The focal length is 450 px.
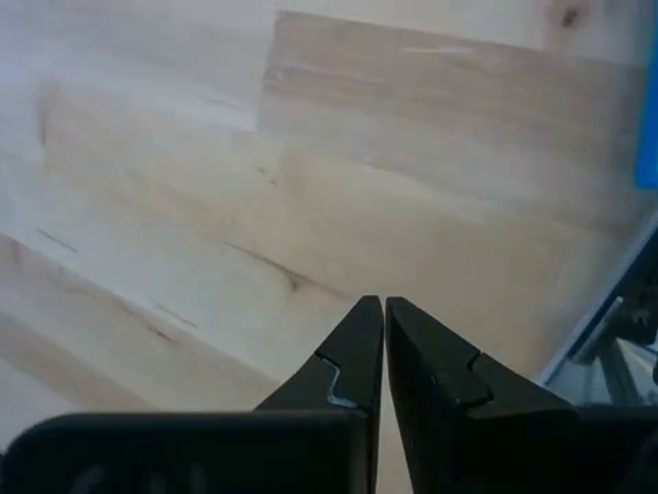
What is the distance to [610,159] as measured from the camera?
0.386ft

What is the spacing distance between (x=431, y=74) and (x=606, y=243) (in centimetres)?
7.2

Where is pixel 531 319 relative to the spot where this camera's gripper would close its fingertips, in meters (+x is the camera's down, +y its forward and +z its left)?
(0.003, 0.024, -0.046)

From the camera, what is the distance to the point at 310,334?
171mm

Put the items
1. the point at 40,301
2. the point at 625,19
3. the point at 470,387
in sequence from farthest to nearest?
the point at 40,301 → the point at 625,19 → the point at 470,387

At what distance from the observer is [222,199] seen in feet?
0.594

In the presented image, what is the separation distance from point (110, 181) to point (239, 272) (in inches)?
3.20

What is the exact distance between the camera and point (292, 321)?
17.4 cm

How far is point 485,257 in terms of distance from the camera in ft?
0.449

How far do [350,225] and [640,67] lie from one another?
0.095 m

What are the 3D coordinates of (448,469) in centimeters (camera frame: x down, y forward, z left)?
(3.2, 6.2, -1.7)

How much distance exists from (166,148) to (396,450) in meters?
0.151

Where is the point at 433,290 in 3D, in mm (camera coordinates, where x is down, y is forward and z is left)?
(14, 146, -35)

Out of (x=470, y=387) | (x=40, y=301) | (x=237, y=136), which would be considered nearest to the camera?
(x=470, y=387)

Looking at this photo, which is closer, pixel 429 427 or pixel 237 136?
pixel 429 427

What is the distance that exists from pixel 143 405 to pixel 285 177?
5.53 inches

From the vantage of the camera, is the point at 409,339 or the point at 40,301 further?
the point at 40,301

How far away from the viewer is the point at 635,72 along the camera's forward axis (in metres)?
0.112

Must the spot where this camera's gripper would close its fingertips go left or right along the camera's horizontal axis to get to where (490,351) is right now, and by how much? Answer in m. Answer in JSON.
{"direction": "right", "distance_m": 0.036}

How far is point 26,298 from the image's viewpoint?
257 mm

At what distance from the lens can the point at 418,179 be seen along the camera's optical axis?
0.143 m

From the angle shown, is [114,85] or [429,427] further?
[114,85]

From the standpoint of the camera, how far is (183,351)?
0.204 meters

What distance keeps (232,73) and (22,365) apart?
0.221 meters

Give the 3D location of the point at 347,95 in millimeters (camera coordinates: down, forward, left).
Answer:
(-51, 150, -6)

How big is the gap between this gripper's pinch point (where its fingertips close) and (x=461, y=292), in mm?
43

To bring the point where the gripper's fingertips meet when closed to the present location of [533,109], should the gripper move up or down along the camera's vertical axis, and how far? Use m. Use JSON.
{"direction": "up", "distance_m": 0.058}
